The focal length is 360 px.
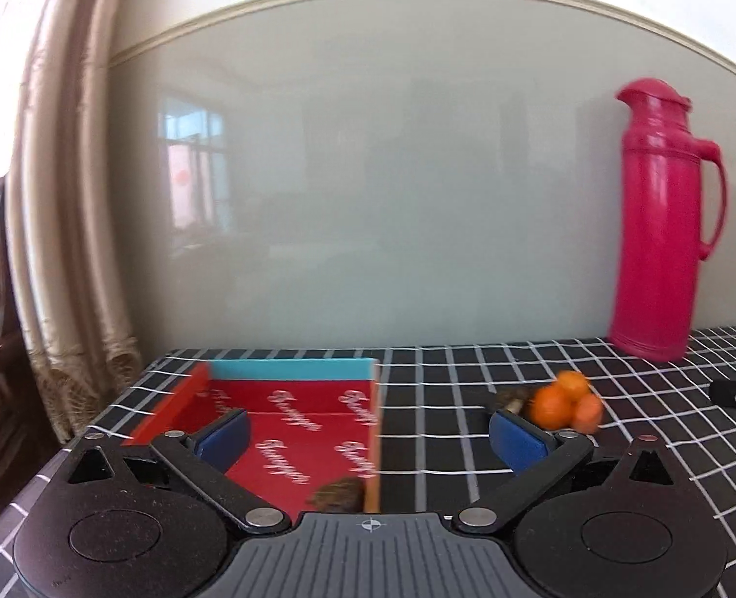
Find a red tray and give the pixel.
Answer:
[299,426]

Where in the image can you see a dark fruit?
(507, 400)

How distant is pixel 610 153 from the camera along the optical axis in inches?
16.64

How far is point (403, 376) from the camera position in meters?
0.403

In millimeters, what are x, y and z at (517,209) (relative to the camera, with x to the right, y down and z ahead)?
(204, -125, 463)

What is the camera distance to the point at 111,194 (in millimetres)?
505

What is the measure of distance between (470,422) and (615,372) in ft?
0.704

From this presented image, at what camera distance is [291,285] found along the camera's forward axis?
51.8 cm

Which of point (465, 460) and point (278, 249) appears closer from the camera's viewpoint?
point (465, 460)

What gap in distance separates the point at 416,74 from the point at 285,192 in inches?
9.73

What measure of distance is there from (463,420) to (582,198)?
36.4 cm

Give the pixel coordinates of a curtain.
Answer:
(64, 231)

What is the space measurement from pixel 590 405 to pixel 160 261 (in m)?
0.616

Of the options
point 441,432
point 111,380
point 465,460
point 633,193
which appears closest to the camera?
point 465,460

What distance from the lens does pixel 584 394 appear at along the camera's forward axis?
28.8 cm

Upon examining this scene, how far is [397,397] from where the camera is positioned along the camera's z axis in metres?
0.363

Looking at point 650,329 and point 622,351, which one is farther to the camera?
point 622,351

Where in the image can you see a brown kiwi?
[338, 495]

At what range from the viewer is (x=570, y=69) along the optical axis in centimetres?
39.8

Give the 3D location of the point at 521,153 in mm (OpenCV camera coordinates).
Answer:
(210, -204, 443)

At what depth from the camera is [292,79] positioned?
0.445 metres
